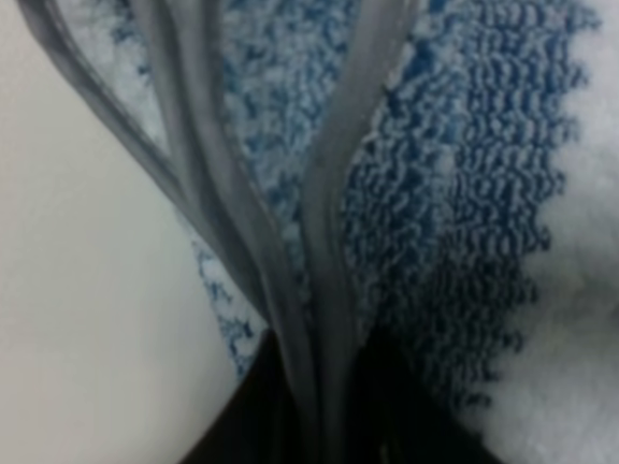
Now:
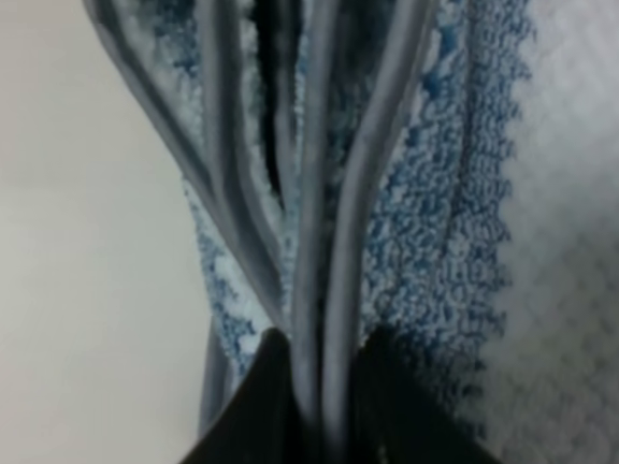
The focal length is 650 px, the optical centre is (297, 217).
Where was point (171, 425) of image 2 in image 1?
out of view
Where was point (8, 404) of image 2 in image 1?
out of view
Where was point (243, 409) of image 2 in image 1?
on the gripper
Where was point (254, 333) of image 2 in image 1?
moved
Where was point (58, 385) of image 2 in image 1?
out of view
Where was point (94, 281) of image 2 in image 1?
out of view
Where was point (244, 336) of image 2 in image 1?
moved
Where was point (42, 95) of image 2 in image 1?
out of view
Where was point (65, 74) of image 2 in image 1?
out of view
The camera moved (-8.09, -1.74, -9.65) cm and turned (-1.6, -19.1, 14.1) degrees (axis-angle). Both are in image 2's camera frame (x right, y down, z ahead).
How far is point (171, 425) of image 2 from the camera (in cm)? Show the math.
Match in image 1: out of view, so can't triangulate
Estimated depth ≈ 20.3 cm
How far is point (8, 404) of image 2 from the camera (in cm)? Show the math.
Match in image 1: out of view, so can't triangulate
Estimated depth ≈ 19.8 cm
